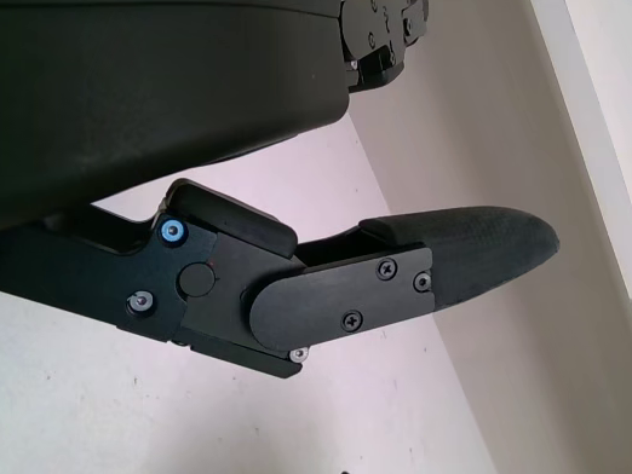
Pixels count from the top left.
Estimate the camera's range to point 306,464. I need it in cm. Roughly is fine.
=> 31 cm
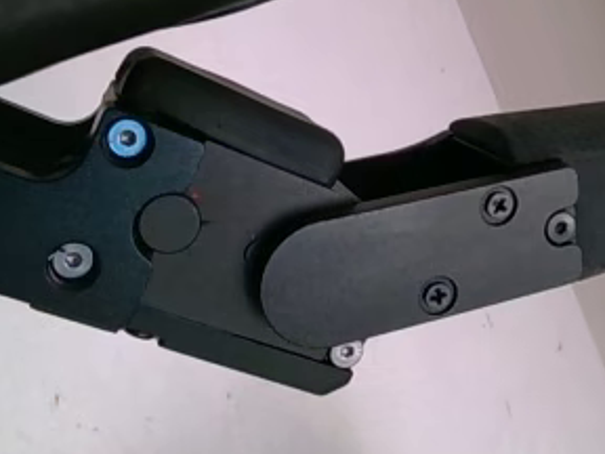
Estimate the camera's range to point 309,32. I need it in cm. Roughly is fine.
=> 40 cm
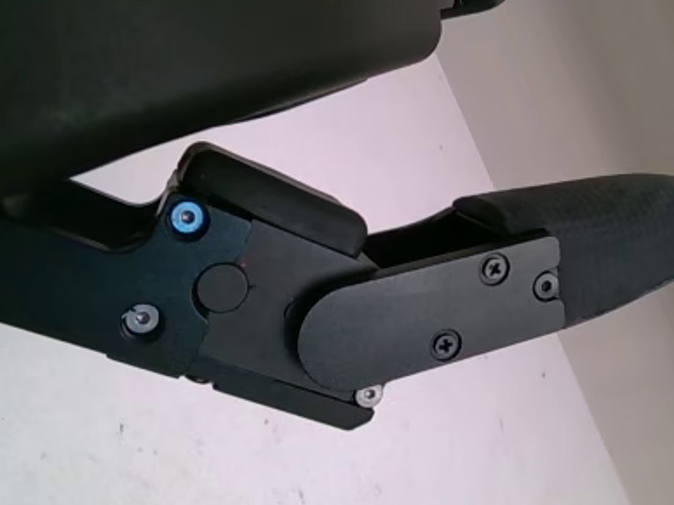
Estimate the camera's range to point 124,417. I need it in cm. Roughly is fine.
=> 23 cm
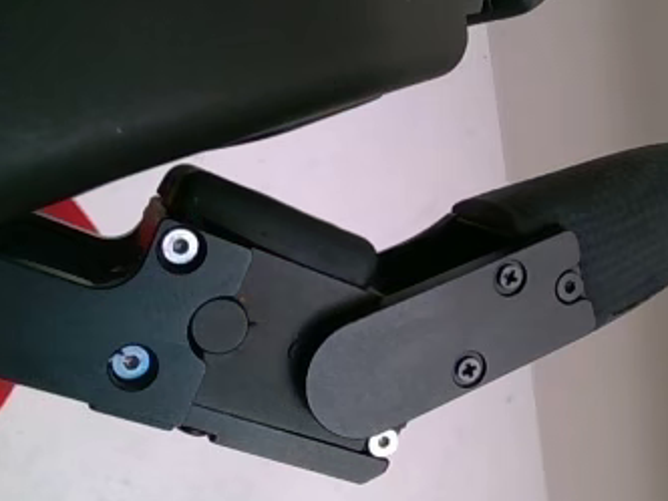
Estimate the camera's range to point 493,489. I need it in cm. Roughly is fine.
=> 52 cm
